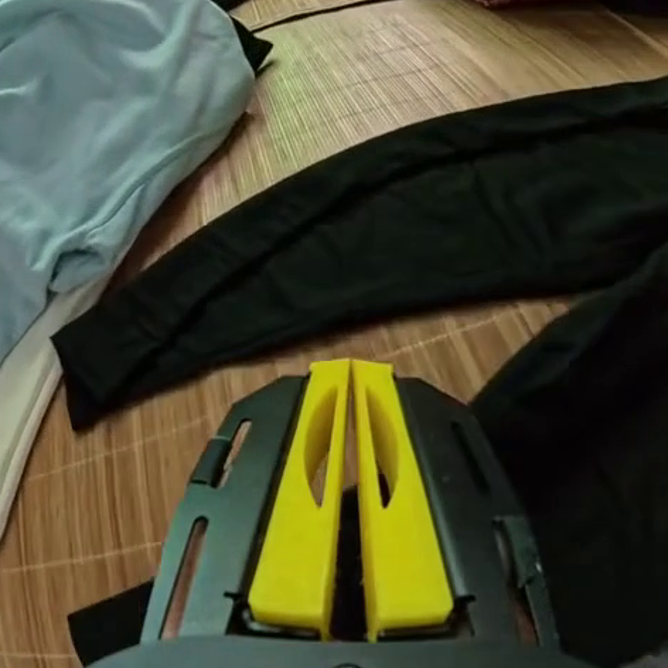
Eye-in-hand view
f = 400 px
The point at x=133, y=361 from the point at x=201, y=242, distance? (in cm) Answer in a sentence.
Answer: As the crow flies, the point at x=133, y=361 to the point at x=201, y=242 is 11.1 cm.
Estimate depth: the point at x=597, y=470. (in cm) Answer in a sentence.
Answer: Seen from the camera, the point at x=597, y=470 lies at a depth of 18.7 cm.
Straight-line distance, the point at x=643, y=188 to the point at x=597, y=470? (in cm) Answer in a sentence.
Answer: Measured point to point, the point at x=643, y=188 and the point at x=597, y=470 are 24.1 cm apart.
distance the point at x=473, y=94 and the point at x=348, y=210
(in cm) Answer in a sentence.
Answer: The estimated distance from the point at x=348, y=210 to the point at x=473, y=94 is 21.3 cm.
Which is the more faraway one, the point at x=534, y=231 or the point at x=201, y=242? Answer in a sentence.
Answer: Between the point at x=534, y=231 and the point at x=201, y=242, the object deeper in the scene is the point at x=201, y=242.
